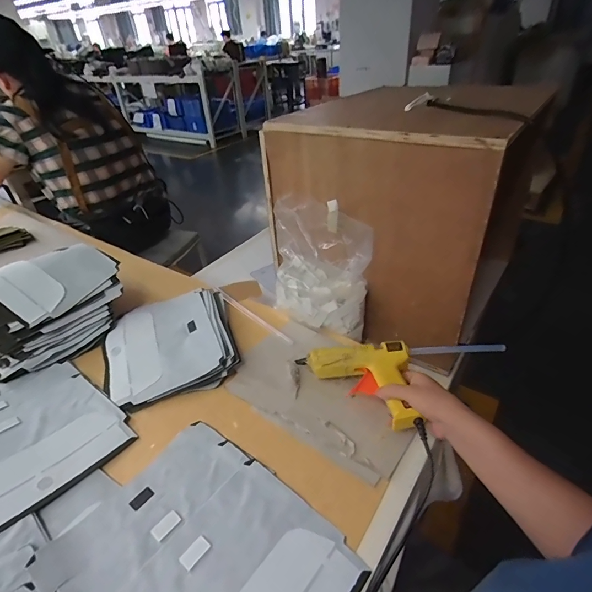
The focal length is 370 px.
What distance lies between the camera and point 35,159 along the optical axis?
3.806ft

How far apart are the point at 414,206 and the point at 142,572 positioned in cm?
59.4

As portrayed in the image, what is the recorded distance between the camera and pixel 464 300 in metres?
0.620

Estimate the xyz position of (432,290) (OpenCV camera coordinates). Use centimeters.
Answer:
(23.5, -0.9, 63.4)

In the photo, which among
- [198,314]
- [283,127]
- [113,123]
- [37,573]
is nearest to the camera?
[37,573]

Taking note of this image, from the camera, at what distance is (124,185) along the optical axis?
50.43 inches

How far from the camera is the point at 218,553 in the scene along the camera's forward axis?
422mm

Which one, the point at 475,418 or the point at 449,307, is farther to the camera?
the point at 449,307

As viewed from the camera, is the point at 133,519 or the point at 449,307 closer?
the point at 133,519

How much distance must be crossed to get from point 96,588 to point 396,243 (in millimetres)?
600

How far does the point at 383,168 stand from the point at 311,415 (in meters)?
0.392

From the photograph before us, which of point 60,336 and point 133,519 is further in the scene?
point 60,336

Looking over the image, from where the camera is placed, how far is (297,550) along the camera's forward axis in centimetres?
41.9

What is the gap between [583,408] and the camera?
80.8 centimetres

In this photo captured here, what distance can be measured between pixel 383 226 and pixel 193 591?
549 millimetres

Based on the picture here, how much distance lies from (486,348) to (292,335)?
0.342 metres

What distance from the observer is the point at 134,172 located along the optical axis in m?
1.300

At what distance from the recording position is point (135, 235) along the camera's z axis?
4.355 ft

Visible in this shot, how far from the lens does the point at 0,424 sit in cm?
55.8

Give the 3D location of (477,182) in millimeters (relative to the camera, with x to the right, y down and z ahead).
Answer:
(243, -152, 494)

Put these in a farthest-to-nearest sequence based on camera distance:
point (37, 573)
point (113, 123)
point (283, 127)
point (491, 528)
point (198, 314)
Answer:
point (113, 123)
point (198, 314)
point (283, 127)
point (491, 528)
point (37, 573)

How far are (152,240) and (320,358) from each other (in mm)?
1070

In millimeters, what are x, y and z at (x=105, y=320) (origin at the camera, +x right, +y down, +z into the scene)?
(-375, 48, 723)
